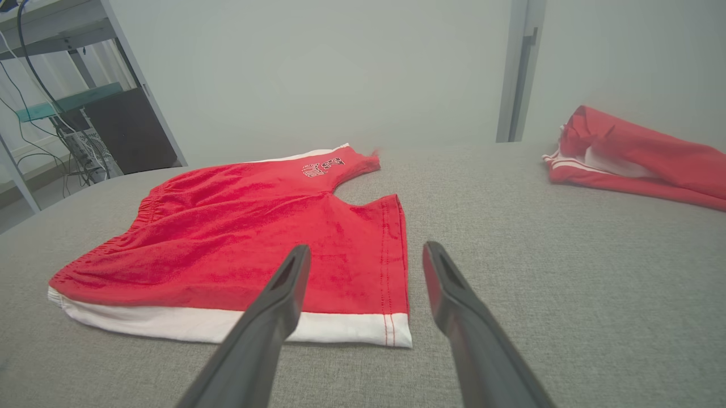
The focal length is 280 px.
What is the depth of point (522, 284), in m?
0.20
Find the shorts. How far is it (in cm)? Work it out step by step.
Position in the image: (255, 238)
Opposite edges: (110, 239), (406, 246)
Size in the image = √((406 - 110)² + (246 - 239)²) = 296 px
Real size ≈ 28.0 cm
Distance = focal length × real size / size in the image = 280 × 28.0 / 296 = 26.5 cm
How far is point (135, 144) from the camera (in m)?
1.41
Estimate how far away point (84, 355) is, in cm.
21.2
